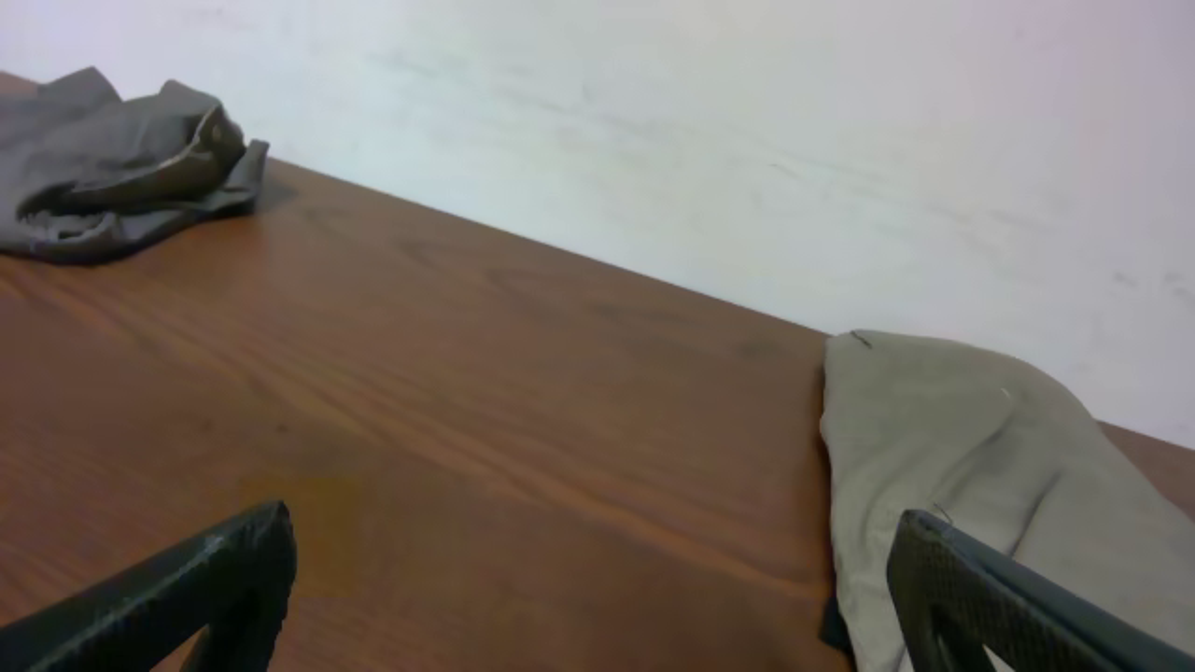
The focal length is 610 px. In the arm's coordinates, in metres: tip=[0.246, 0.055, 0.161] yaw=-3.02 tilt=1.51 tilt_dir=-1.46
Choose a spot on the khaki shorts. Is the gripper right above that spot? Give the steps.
Khaki shorts: pixel (1009, 467)
Where the gripper would land: below the picture
Error right in the picture ~ 0.273 m
Error up in the picture ~ 0.216 m
Picture right, in the arm's axes = (cos(yaw), sin(yaw)) = (cos(-3.02), sin(-3.02)) = (-0.993, -0.121)
Picture up, in the arm's axes = (-sin(yaw), cos(yaw)) = (0.121, -0.993)
Move = error right * picture right + error up * picture up = 0.273 * (-0.993, -0.121) + 0.216 * (0.121, -0.993) = (-0.245, -0.248) m
New position = tip + move = (0.246, 0.055) + (-0.245, -0.248) = (0.001, -0.193) m
Length of the move = sqrt((-0.245)**2 + (-0.248)**2) = 0.349 m
Lined up (within 0.02 m)? 0.349 >= 0.02, so no
